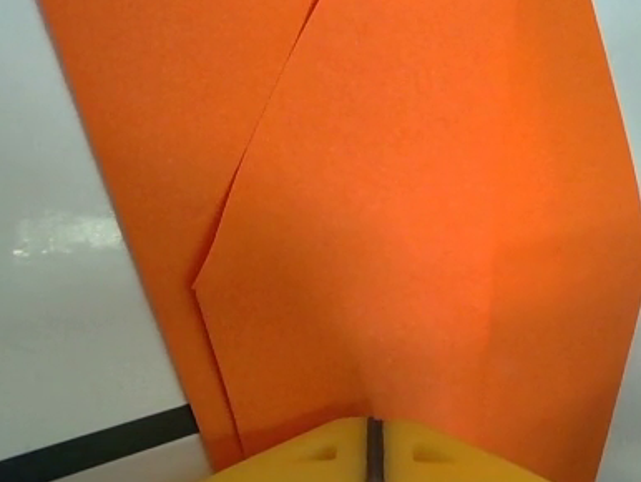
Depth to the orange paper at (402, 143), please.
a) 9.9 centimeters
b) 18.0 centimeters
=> a)
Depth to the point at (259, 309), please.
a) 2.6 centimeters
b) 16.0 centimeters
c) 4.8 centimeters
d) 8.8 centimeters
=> d)
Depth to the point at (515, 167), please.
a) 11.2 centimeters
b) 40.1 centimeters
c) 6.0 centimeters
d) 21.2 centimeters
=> a)
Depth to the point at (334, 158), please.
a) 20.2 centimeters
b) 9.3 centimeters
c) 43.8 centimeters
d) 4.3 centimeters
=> b)
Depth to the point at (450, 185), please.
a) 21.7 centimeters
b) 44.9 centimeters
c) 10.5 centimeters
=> c)
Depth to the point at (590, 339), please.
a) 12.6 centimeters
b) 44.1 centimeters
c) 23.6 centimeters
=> a)
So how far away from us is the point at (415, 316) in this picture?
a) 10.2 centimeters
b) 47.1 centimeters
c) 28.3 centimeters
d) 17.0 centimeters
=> a)
